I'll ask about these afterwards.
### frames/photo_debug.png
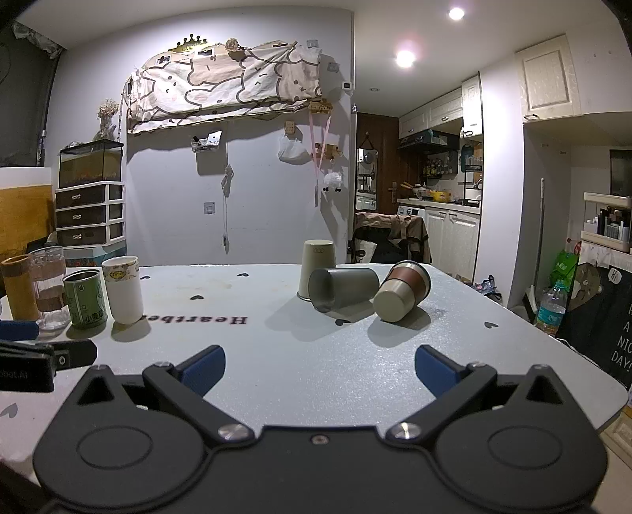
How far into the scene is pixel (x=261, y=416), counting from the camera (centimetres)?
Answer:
24.5
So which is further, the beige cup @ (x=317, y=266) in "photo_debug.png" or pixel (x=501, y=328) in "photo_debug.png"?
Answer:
beige cup @ (x=317, y=266) in "photo_debug.png"
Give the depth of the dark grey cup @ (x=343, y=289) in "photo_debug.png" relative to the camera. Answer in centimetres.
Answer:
46.1
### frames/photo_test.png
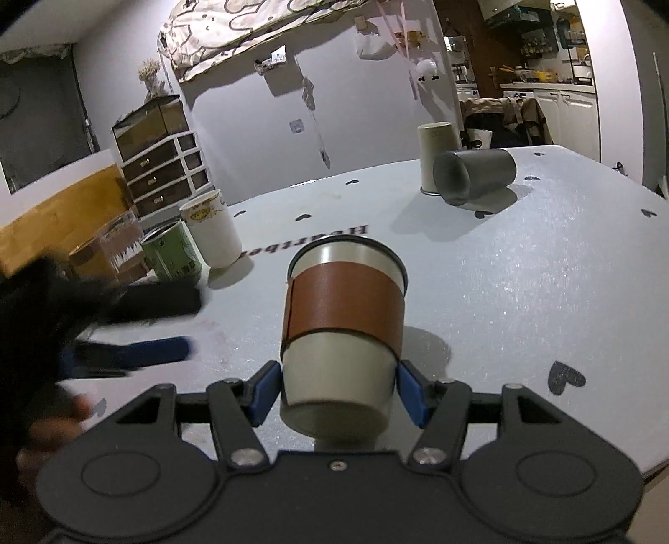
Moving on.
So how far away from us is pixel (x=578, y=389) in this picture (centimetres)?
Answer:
13.8
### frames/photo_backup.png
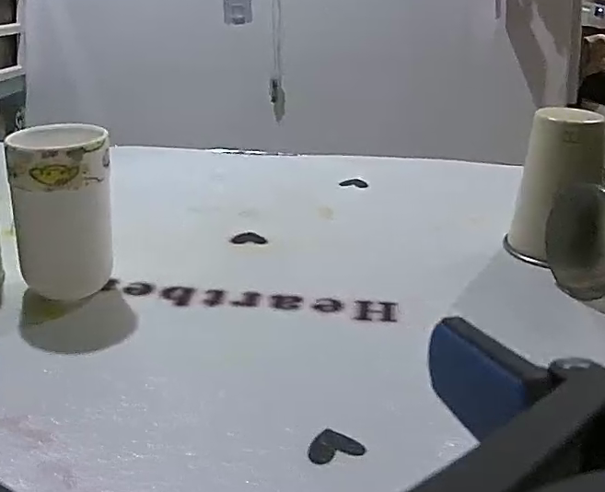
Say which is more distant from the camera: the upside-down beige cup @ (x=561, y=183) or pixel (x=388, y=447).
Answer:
upside-down beige cup @ (x=561, y=183)
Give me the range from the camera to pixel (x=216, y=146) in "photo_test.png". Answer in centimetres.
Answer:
122.0
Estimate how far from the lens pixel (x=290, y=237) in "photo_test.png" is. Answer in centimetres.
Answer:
43.8
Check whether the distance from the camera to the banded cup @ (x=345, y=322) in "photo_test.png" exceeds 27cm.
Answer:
No.
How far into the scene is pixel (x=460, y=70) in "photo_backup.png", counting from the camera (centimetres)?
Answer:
125.1
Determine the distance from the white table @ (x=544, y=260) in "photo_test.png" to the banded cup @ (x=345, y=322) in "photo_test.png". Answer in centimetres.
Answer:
22.8
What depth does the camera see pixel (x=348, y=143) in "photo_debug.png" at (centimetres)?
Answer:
126.7
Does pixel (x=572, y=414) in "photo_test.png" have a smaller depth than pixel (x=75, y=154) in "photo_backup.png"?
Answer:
Yes.
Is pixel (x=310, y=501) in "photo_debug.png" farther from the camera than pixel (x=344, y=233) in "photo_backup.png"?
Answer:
No.
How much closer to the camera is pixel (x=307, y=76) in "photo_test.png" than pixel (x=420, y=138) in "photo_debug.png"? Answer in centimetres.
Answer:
170.3
